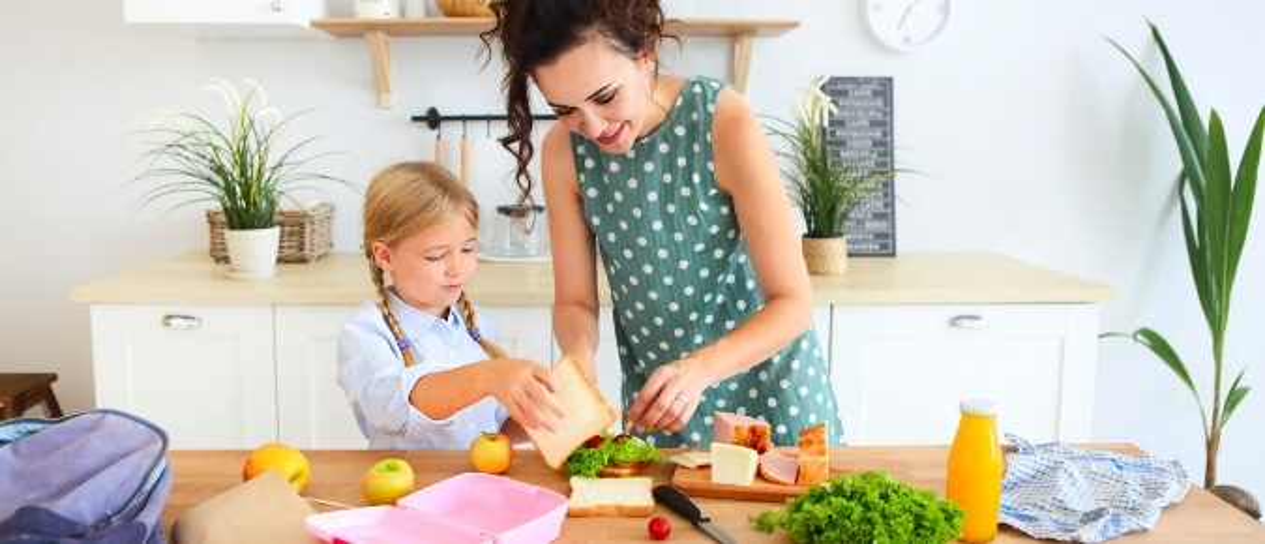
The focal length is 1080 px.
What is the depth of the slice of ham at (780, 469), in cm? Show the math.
Edges: (758, 468), (798, 468)
Physical size: about 5.4 cm
Size in the image = 798 - 758 = 40 px
Depth = focal length * physical size / size in the image = 1080 * 5.4 / 40 = 145.8 cm
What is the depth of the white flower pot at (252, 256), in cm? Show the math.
Edges: (224, 236), (279, 236)
Physical size: about 13.9 cm
Size in the image = 279 - 224 = 55 px
Depth = focal length * physical size / size in the image = 1080 * 13.9 / 55 = 272.9 cm
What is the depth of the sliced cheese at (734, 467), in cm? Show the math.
Edges: (710, 464), (758, 464)
Physical size: about 6.3 cm
Size in the image = 758 - 710 = 48 px
Depth = focal length * physical size / size in the image = 1080 * 6.3 / 48 = 141.8 cm
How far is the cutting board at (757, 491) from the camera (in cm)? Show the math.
Edges: (671, 479), (805, 492)
Physical size: about 17.6 cm
Size in the image = sqrt((805 - 671)^2 + (492 - 479)^2) = 135 px
Depth = focal length * physical size / size in the image = 1080 * 17.6 / 135 = 140.8 cm
